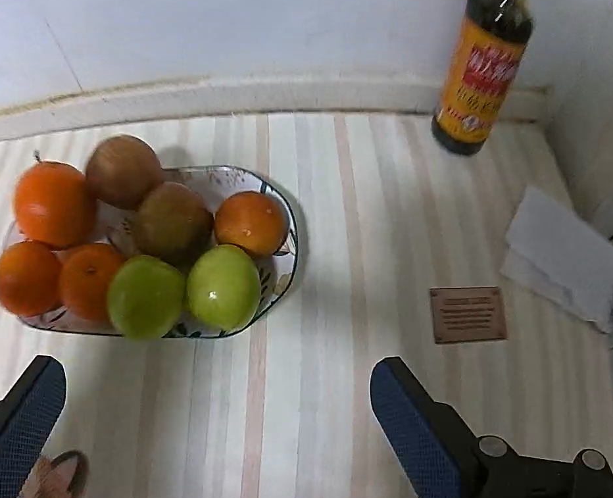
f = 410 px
Give me the depth of the brown card at column 467, row 313.
approx. 34.7 cm

Which one is farther, camera-wise: pixel column 458, row 463 or the soy sauce bottle at column 486, row 55?
the soy sauce bottle at column 486, row 55

Is it the case that pixel column 445, row 455 is closer to the camera than pixel column 287, row 377? Yes or no?
yes

Between the brown card at column 467, row 313 and the soy sauce bottle at column 486, row 55, how far is it?
approx. 22.6 cm

From where this photo was taken, how far away is the patterned oval plate at column 281, row 271?
approx. 33.2 cm

I'm wondering how far the patterned oval plate at column 281, row 271 is from pixel column 177, row 373.
approx. 12.0 cm

What's the distance to pixel column 177, row 373 from the camera position?
approx. 31.1 cm

